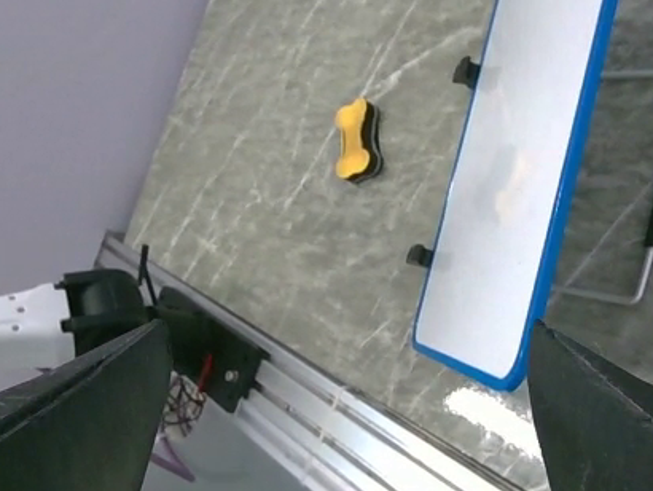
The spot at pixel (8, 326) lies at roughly 534 mm from the camera.
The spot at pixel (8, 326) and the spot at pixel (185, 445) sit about 219 mm from each other.
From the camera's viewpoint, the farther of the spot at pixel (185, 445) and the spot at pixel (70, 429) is the spot at pixel (185, 445).
